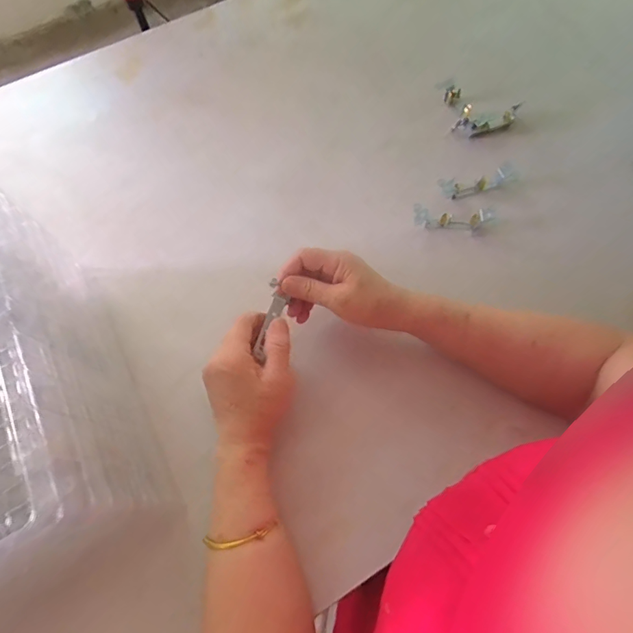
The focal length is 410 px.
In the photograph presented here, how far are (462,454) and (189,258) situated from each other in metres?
0.428

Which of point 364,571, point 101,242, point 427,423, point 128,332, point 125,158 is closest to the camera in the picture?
point 364,571

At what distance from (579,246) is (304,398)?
17.38 inches

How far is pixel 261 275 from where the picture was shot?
20.72 inches

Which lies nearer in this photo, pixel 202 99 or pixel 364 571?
pixel 364 571

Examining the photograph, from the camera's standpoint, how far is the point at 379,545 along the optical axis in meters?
0.405

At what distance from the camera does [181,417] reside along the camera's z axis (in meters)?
0.458

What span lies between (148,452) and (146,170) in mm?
437

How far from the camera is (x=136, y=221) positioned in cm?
60.4

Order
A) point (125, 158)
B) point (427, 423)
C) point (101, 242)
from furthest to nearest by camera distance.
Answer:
point (125, 158) → point (101, 242) → point (427, 423)

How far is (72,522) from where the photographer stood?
0.258m

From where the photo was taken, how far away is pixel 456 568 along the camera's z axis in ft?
0.864

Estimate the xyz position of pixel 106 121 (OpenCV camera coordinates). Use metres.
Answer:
(-0.337, -0.313, 0.650)

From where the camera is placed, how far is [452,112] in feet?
1.997

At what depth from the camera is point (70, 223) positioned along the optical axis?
22.64 inches

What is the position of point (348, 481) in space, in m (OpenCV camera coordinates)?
(0.034, 0.177, 0.436)

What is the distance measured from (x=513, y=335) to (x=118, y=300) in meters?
0.469

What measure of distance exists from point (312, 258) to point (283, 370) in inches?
4.72

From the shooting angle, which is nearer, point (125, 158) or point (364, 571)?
point (364, 571)

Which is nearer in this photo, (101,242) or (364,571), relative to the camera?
(364,571)

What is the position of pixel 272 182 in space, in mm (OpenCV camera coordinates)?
(-66, -199, 603)

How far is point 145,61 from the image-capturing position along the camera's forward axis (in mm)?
706

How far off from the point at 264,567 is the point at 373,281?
0.918 ft
